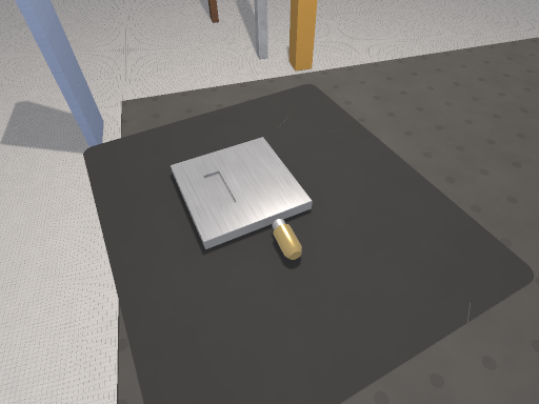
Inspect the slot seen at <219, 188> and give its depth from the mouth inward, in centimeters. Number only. 0.4
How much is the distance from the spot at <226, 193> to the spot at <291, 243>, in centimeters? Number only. 12.4
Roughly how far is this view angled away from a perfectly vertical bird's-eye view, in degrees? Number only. 42
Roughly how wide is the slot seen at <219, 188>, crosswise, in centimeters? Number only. 2.3
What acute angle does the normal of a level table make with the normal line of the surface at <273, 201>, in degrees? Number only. 0
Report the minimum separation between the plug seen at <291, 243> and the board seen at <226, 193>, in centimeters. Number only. 0.8
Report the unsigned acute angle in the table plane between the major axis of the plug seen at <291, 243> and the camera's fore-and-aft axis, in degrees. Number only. 21
